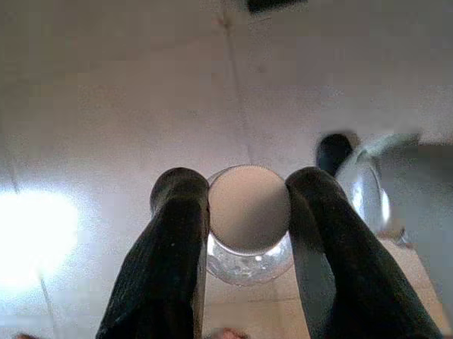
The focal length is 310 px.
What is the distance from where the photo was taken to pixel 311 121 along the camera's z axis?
0.586 metres

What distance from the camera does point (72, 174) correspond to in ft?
2.223

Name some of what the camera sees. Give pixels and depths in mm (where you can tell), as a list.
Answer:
- clear glass jar [249,222]
- pale tiled floor [117,86]: 637 mm

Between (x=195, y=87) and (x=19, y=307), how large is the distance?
2.218ft

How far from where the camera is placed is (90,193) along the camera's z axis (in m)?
0.674

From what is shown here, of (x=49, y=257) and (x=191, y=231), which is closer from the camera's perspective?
(x=191, y=231)

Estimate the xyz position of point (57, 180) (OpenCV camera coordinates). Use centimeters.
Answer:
(-37.4, 2.3, 68.6)

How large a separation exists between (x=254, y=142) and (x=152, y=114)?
21.4 centimetres

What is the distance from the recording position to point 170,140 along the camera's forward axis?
0.626 meters

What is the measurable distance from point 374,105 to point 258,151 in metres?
0.228

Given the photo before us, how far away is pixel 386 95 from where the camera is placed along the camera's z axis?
56.4 centimetres

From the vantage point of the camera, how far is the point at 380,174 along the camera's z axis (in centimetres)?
25.0

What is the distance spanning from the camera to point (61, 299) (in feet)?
2.356

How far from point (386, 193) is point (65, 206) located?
66.3 centimetres

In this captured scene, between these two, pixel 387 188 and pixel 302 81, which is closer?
pixel 387 188

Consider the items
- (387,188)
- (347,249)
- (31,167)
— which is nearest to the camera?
(347,249)

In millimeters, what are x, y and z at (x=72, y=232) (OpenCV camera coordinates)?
(-346, 141, 692)

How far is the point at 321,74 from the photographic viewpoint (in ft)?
1.883
